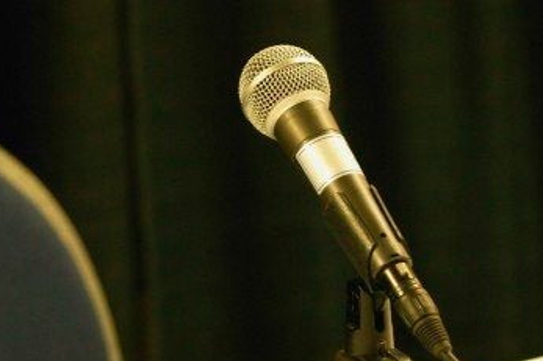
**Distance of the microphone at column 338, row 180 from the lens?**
About 0.936 m.

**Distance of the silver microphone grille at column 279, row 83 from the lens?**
About 0.980 m.

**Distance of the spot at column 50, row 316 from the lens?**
About 1.271 m.

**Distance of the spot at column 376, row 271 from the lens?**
About 0.907 m.

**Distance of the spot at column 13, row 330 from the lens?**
About 1.254 m.

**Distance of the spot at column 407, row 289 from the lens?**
About 0.898 m.

